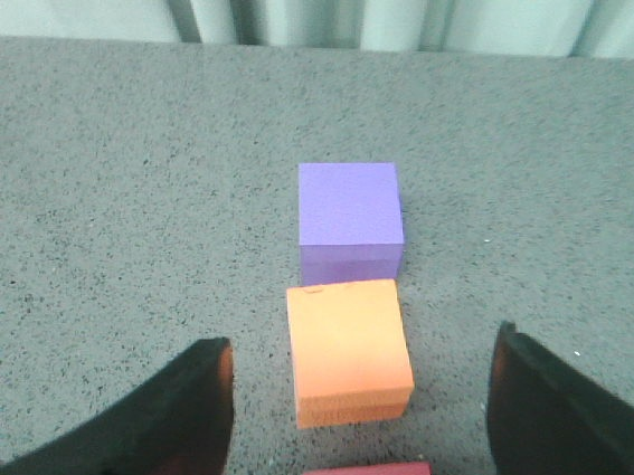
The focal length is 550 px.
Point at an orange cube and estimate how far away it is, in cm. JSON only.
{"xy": [351, 360], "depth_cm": 27.3}
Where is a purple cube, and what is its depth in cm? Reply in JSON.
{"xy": [351, 240], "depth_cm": 31.1}
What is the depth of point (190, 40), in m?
0.496
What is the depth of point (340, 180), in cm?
33.4
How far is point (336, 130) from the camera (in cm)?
43.8
